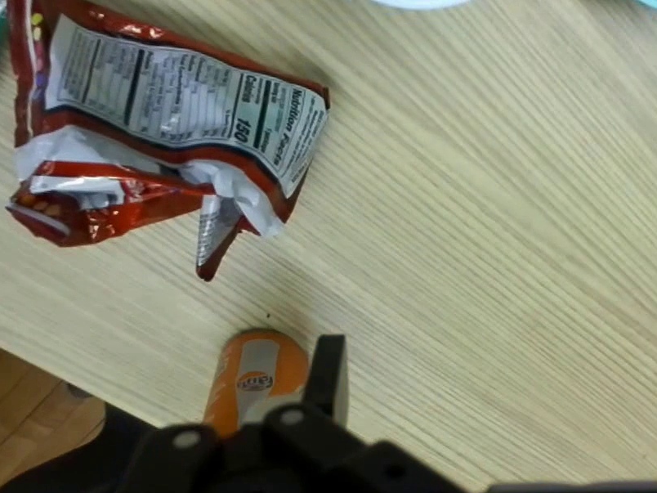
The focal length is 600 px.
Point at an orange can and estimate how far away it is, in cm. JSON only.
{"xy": [261, 373], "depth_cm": 32.8}
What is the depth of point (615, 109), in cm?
32.9
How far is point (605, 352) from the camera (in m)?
0.407
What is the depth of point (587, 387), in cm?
42.0
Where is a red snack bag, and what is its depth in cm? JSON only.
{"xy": [167, 132], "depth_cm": 25.4}
